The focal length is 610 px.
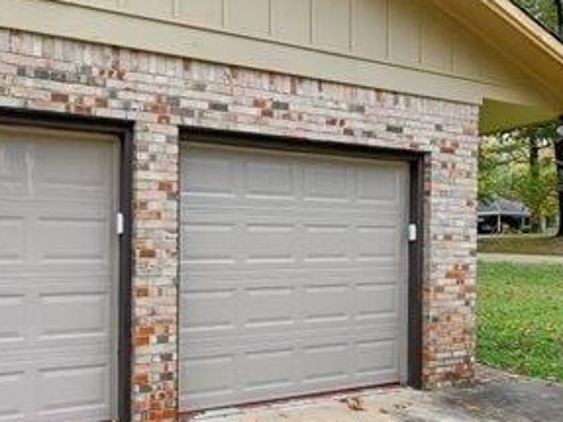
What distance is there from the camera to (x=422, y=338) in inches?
231

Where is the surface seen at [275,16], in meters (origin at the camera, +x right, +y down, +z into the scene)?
(-0.08, -1.54, 5.01)

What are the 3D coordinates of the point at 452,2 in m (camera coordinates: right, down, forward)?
(1.48, -1.84, 5.82)

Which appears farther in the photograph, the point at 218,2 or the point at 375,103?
the point at 375,103

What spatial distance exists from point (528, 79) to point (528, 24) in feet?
3.18

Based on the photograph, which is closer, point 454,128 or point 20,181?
point 20,181

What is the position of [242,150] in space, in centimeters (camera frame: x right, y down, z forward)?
(-35, -49, 505)

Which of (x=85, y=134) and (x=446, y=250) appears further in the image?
(x=446, y=250)

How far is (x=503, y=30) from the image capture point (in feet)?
19.7

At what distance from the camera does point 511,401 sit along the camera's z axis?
566 centimetres

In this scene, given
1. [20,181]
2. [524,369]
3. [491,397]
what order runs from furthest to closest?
[524,369] > [491,397] > [20,181]

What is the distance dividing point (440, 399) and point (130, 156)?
347 cm

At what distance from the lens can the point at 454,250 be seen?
6.07 metres

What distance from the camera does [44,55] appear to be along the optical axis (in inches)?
158

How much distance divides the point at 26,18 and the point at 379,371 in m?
4.26

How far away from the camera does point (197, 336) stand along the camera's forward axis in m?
4.80

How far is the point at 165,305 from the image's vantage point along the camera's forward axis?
4427 millimetres

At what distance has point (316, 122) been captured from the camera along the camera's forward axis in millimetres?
5244

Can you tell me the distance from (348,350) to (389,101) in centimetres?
227

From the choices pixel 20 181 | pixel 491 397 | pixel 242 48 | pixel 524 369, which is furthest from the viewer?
pixel 524 369

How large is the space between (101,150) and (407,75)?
289 cm

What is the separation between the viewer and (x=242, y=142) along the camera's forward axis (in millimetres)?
4986

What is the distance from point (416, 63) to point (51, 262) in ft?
12.1
